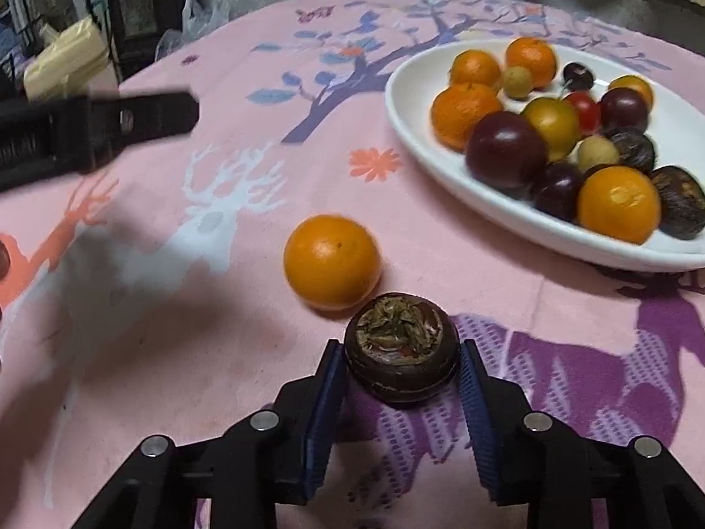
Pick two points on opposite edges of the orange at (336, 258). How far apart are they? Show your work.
Actual size ~ 3.6 cm
Opposite edges: (298, 297), (366, 229)
Size in the image = sqrt((366 - 298)**2 + (297 - 229)**2) = 96 px
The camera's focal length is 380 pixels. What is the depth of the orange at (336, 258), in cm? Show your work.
Depth = focal length * actual size / size in the image = 380 * 3.6 / 96 = 14.2 cm
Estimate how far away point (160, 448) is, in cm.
6.1
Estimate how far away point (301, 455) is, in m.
0.07
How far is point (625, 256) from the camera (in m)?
0.12
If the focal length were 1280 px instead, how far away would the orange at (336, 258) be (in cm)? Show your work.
Depth = focal length * actual size / size in the image = 1280 * 3.6 / 96 = 48.0 cm
